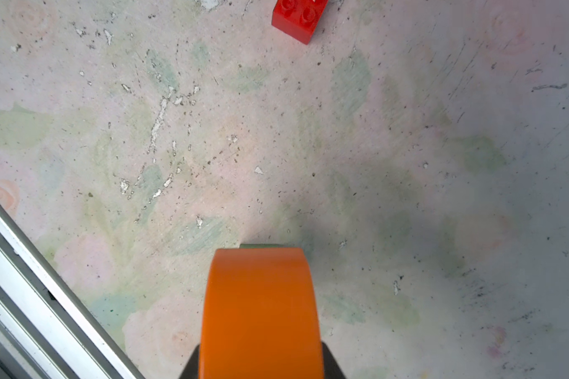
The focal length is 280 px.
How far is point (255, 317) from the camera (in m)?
0.08
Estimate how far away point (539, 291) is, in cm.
24.8
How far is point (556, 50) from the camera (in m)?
0.23
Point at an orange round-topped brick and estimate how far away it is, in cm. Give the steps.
Pixel: (260, 368)
Edge pixels: (201, 341), (320, 341)
Size in pixels = 320 − 201 = 119 px
True size ≈ 3.1 cm
Depth = focal length × true size ÷ size in pixels = 280 × 3.1 ÷ 119 = 7.3 cm
